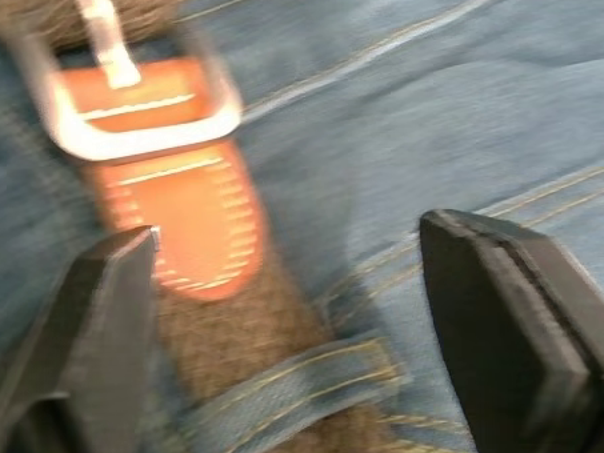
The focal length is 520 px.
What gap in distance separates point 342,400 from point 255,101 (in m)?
0.086

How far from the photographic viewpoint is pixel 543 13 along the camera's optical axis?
8.05 inches

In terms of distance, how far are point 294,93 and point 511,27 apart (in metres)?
0.094

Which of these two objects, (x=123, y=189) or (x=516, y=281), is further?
(x=123, y=189)

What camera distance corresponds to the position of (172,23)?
14.5cm

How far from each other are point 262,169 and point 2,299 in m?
0.073

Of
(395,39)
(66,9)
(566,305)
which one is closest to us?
(566,305)

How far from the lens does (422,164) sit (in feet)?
0.521

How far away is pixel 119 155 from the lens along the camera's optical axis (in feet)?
0.404

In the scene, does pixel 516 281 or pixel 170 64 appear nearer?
pixel 516 281

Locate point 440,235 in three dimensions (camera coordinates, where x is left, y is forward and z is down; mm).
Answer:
(-24, 91, 2)

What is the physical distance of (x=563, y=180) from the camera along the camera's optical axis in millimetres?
174

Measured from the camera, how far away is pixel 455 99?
6.84 inches

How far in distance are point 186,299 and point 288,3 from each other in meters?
0.108

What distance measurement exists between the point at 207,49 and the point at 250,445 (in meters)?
0.103

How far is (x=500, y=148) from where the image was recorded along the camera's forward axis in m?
0.171

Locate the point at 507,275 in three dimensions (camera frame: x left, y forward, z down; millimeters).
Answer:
(-27, 72, 7)

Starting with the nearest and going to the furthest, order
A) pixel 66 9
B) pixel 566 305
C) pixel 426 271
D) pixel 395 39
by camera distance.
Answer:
pixel 566 305 → pixel 426 271 → pixel 66 9 → pixel 395 39

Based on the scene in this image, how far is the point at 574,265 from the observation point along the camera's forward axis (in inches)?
2.92

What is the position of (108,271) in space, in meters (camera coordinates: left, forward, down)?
(0.028, 0.073, 0.006)

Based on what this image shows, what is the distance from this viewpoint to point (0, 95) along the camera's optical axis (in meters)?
0.136

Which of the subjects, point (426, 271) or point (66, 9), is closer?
point (426, 271)
